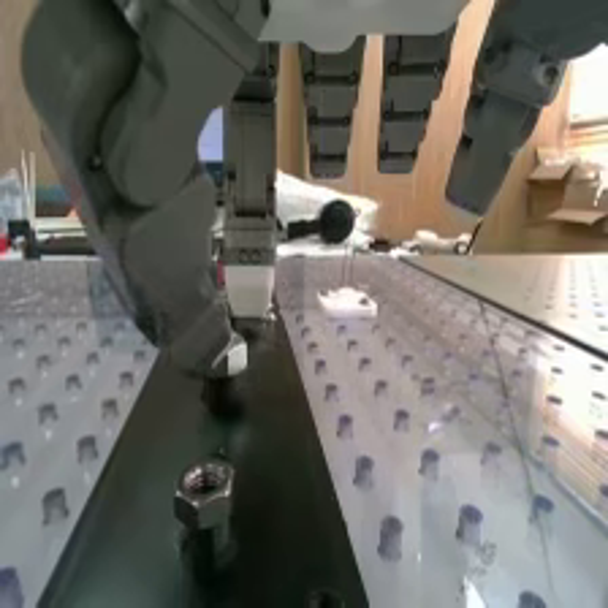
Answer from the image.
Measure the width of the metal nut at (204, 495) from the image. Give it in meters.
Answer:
That'd be about 0.013 metres.
